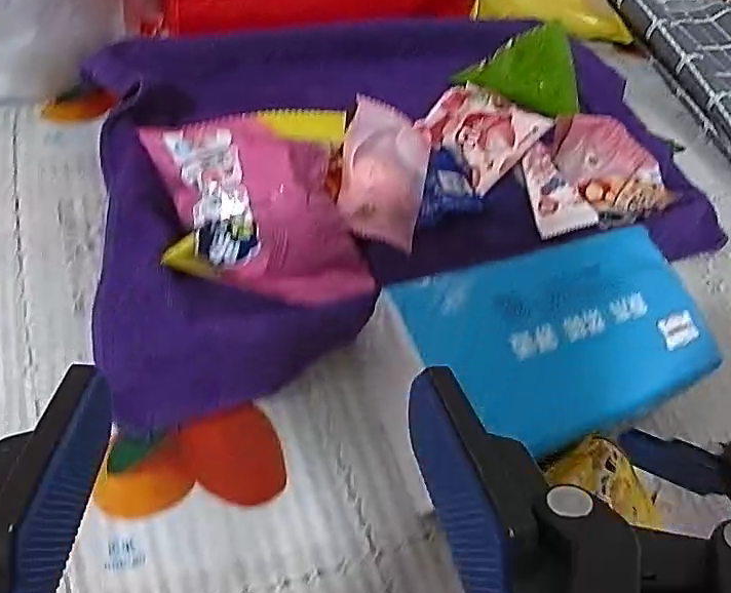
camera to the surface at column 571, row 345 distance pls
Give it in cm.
approximately 25.3 centimetres
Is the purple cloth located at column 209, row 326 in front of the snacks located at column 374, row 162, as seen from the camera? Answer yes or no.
yes
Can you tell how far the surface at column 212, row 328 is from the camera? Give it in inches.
approximately 9.8 inches
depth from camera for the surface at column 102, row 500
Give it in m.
approximately 0.235 metres
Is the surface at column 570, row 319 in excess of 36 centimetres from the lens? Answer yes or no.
no
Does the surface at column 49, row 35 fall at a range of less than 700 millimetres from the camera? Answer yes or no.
yes
